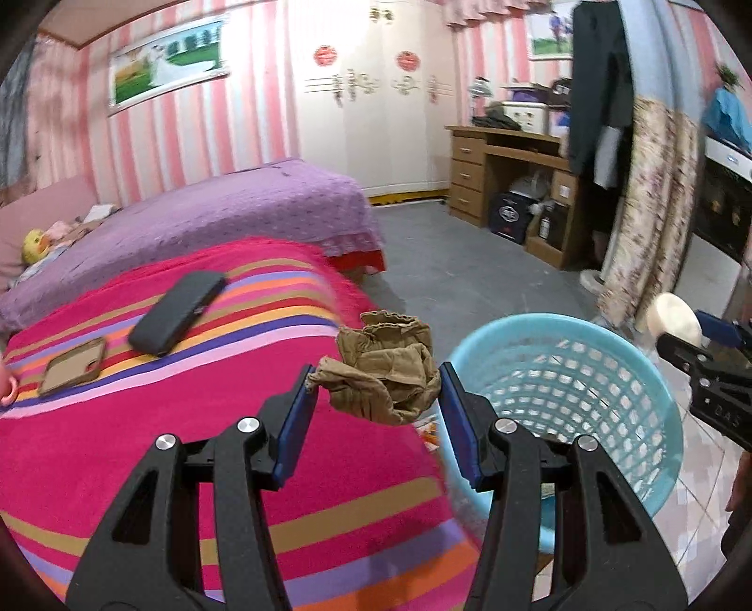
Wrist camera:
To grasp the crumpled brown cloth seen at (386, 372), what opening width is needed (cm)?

About 4.9 centimetres.

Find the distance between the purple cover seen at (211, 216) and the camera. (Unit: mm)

About 876 millimetres.

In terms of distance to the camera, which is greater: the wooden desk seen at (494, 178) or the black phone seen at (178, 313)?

The wooden desk.

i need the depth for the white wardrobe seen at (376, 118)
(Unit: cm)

About 214.0 centimetres.

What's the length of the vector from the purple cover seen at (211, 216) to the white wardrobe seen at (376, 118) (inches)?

About 73.7 inches.

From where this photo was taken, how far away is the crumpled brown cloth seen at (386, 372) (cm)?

About 11.4 centimetres.

